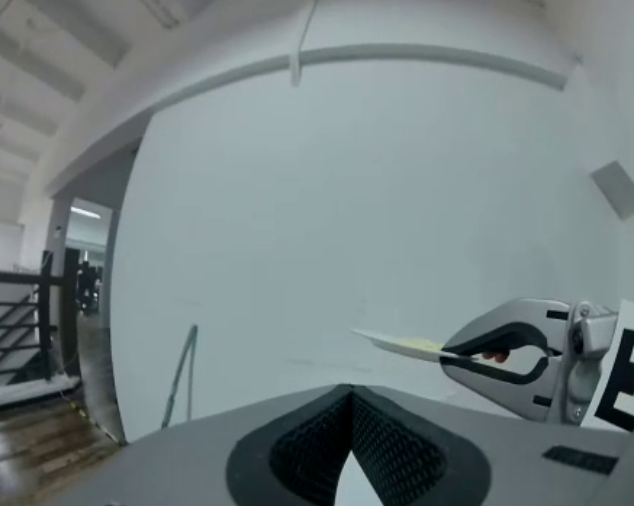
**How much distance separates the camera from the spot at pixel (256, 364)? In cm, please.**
67.4 centimetres

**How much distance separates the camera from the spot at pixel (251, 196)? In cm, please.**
78.4 centimetres

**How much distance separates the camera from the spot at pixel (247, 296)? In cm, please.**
72.3 centimetres

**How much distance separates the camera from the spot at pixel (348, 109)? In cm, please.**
74.0 centimetres

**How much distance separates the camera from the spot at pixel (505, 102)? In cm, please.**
57.6 centimetres

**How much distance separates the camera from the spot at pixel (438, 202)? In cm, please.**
59.3 centimetres

